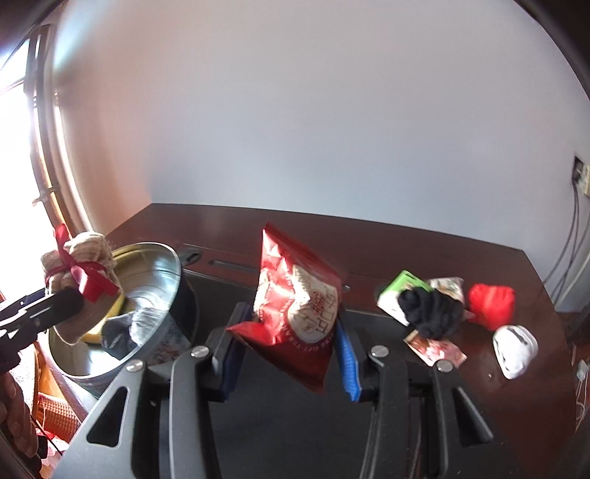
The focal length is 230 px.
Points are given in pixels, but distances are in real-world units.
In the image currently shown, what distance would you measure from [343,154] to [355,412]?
0.438 m

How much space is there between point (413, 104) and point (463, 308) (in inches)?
14.29

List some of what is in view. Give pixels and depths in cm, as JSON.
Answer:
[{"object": "dark wooden bench", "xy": [406, 240], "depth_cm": 41.7}, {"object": "crinkled red snack bag", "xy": [295, 310], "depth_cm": 9.3}, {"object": "table", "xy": [369, 236], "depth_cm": 43.5}]

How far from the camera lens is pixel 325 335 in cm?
9.7

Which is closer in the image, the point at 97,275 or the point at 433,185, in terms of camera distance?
the point at 97,275

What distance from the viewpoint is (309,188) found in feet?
1.604

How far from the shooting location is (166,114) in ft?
1.540

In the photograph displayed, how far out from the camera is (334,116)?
1.244 ft

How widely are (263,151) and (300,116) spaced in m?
0.117

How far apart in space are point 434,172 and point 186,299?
19.49 inches

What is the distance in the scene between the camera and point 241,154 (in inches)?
19.33

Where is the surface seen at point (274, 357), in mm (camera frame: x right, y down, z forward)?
(-6, 46, 89)

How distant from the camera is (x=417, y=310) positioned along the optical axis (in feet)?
0.705

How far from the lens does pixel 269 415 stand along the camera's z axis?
183 millimetres

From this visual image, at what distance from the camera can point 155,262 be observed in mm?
350

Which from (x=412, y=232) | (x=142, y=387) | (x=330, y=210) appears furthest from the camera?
(x=330, y=210)

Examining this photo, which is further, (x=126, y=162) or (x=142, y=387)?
(x=126, y=162)

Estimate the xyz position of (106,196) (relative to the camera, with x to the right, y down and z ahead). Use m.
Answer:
(-0.878, -0.264, 0.788)
